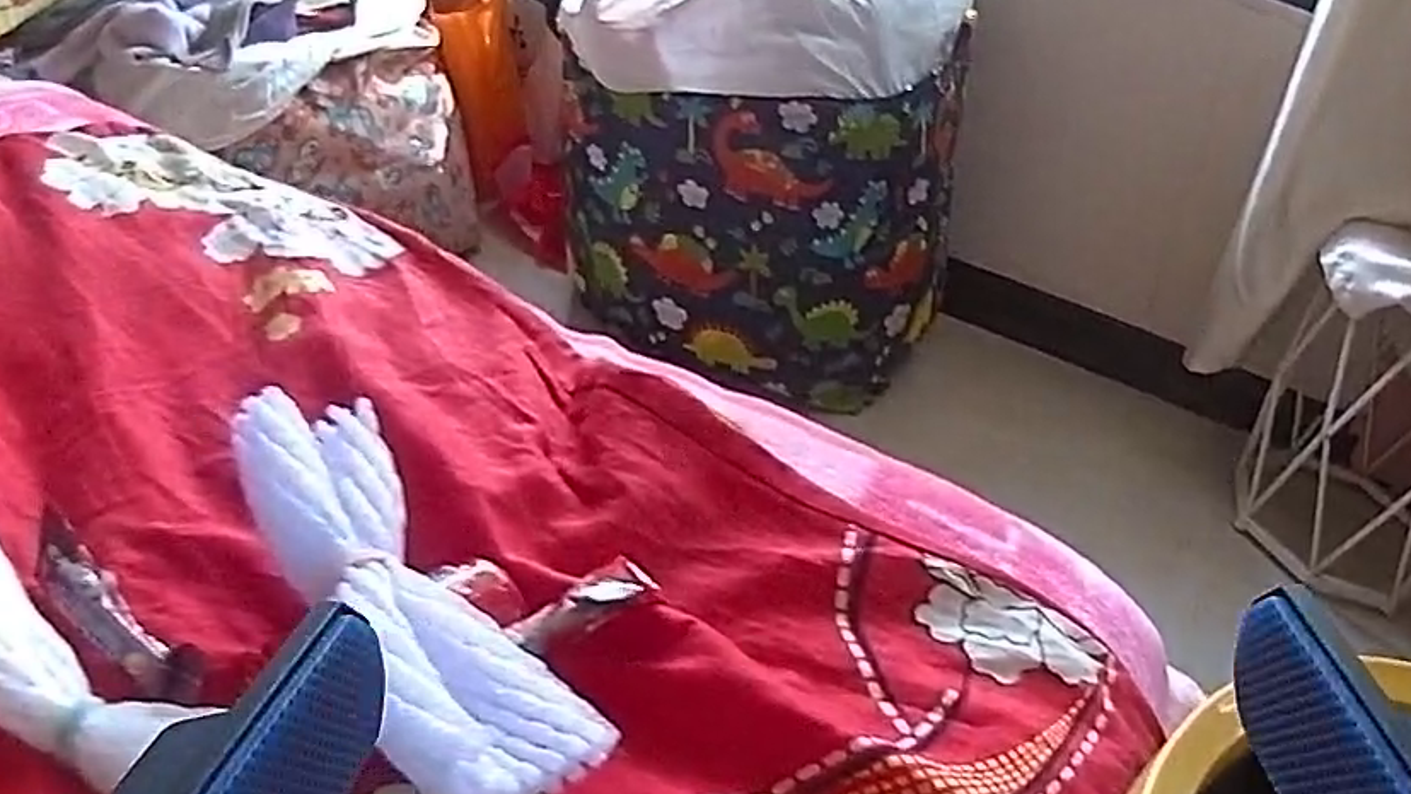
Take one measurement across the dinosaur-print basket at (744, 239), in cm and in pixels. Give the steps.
Actual size ≈ 50.6 cm
Edge pixels: (568, 233), (949, 211)
Size in pixels = √((949 − 568)² + (233 − 211)²) = 382 px
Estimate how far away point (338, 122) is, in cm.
126.6
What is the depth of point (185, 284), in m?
0.43
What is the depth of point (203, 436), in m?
0.35
